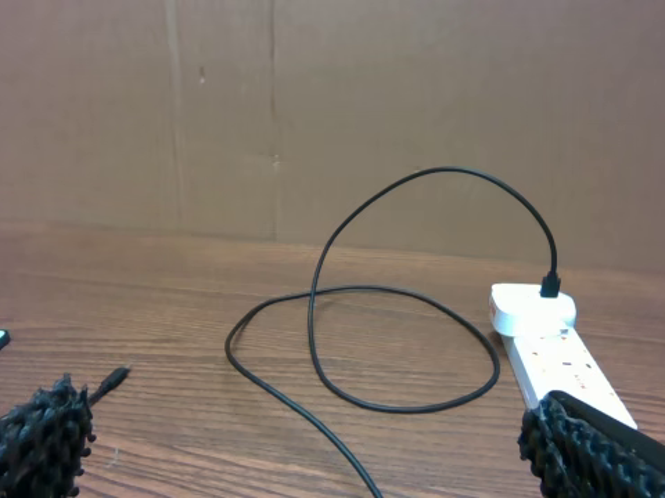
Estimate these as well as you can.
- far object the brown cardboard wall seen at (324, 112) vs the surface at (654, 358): brown cardboard wall seen at (324, 112)
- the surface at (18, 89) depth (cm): 64.0
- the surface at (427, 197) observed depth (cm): 60.6
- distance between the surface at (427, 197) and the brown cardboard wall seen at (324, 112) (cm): 17.6
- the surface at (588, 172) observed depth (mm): 565
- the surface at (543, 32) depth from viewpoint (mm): 519
